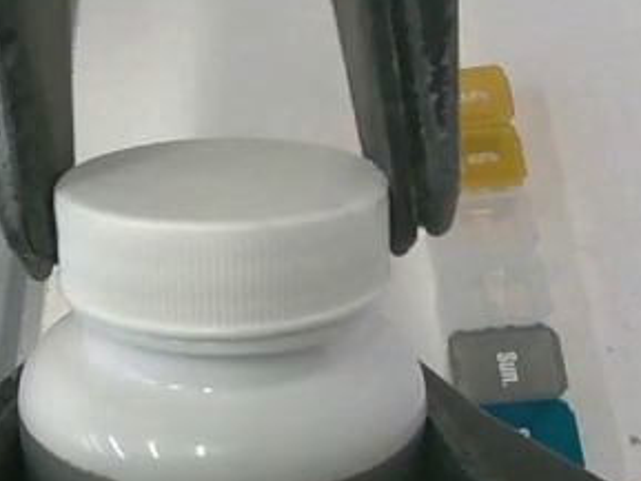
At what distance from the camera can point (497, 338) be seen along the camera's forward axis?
32.1cm

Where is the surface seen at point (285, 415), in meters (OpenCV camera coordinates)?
(-0.004, 0.019, 0.095)

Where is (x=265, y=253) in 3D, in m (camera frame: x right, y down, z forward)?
(-0.006, 0.001, 0.090)

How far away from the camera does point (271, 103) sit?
0.402m

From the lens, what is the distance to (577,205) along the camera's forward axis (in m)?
0.369

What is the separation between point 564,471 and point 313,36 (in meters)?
0.346

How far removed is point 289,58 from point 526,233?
0.138 m

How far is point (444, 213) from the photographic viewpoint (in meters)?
0.106

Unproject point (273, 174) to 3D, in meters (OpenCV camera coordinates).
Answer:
(-0.006, -0.008, 0.104)

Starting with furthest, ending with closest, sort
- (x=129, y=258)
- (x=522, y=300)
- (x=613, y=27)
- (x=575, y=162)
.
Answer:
(x=613, y=27)
(x=575, y=162)
(x=522, y=300)
(x=129, y=258)

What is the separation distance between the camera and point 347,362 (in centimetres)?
10.1

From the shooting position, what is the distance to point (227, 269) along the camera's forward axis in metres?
0.089

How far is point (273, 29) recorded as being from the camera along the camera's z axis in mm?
421

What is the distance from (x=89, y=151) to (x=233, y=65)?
0.263ft

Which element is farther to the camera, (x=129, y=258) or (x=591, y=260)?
(x=591, y=260)

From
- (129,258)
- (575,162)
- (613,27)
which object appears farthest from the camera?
(613,27)

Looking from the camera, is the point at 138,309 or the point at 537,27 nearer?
the point at 138,309

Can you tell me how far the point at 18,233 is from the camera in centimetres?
9.6

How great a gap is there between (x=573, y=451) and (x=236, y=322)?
0.786 feet

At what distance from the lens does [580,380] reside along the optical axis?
13.23 inches

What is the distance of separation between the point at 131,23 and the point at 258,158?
0.346m

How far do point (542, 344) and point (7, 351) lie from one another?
0.216m

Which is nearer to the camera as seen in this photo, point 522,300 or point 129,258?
point 129,258
